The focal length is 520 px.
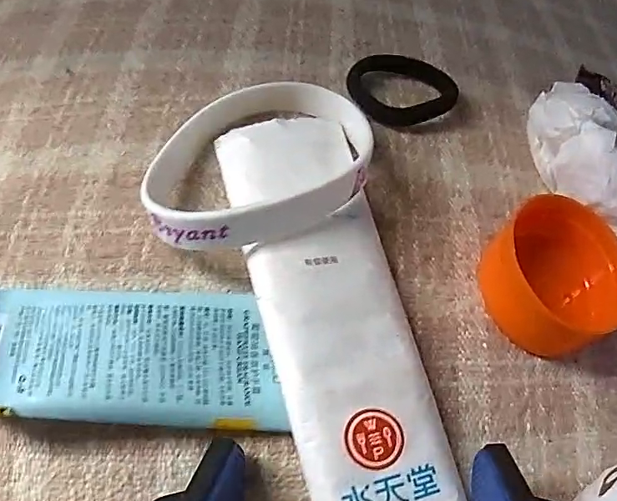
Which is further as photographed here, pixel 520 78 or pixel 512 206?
pixel 520 78

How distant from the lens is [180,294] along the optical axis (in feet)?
0.417

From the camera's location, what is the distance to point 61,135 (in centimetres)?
15.4

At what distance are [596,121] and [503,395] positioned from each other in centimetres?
9.5

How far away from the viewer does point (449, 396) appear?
0.130m

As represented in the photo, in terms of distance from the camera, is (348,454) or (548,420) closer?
(348,454)

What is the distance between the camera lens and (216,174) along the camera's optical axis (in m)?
0.154

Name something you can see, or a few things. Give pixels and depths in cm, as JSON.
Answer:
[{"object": "crumpled white tissue", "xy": [591, 154], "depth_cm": 13.9}, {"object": "white rubber wristband", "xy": [261, 171], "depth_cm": 14.2}, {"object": "light blue squeezed tube", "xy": [111, 355], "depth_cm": 11.4}, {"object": "beige checked blanket", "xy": [19, 46], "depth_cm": 17.3}, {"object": "orange plastic cap", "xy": [558, 275], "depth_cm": 15.0}]

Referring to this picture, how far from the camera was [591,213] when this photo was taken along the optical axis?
141 mm

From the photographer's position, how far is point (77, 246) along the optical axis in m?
0.136

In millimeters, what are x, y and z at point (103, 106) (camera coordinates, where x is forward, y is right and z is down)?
(161, -70, -50)

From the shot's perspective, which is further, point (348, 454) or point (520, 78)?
point (520, 78)

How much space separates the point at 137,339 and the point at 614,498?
118 millimetres

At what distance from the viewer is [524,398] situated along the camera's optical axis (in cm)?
13.2

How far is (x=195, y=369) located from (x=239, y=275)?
0.101 feet

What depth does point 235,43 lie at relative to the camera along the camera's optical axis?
18.4 cm

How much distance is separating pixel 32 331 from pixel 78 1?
0.152m

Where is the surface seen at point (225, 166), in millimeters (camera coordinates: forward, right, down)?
(148, -24, -25)
